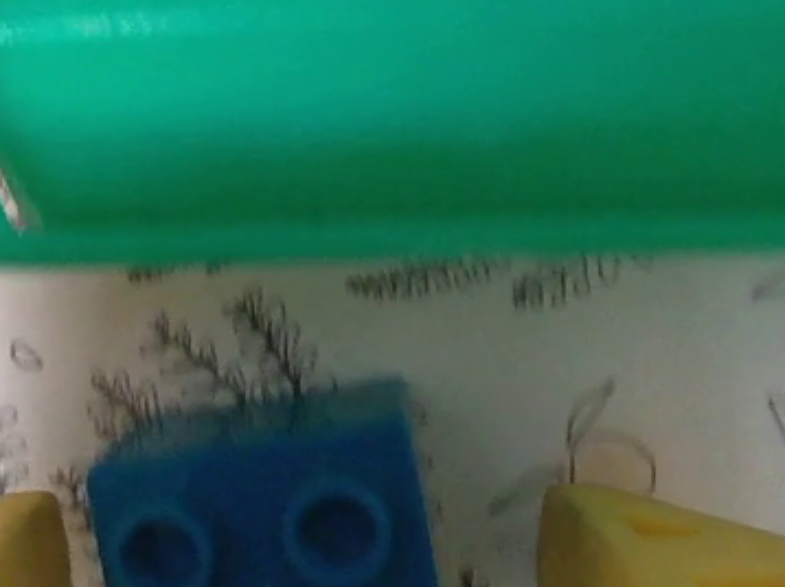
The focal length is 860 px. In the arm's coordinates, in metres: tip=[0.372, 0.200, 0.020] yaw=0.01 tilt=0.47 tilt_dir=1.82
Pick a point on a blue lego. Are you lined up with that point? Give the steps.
Blue lego: pixel (268, 585)
Spot straight below the gripper: (304, 528)
Error right in the image ≈ -0.001 m
Error up in the image ≈ 0.000 m
Image right, in the arm's axes = (cos(yaw), sin(yaw)) = (cos(0.01), sin(0.01)) = (1.000, 0.010)
Image up, in the arm's axes = (-sin(yaw), cos(yaw)) = (-0.010, 1.000)
Move = error right × image right + error up × image up = -0.001 × (1.000, 0.010) + 0.000 × (-0.010, 1.000) = (-0.001, 0.000) m
Goal = tip + move = (0.372, 0.200) + (-0.001, 0.000) = (0.371, 0.200) m
Distance to move = √((-0.001)² + 0.000²) = 0.001 m
Lined up (within 0.02 m)? 0.001 < 0.02, so yes
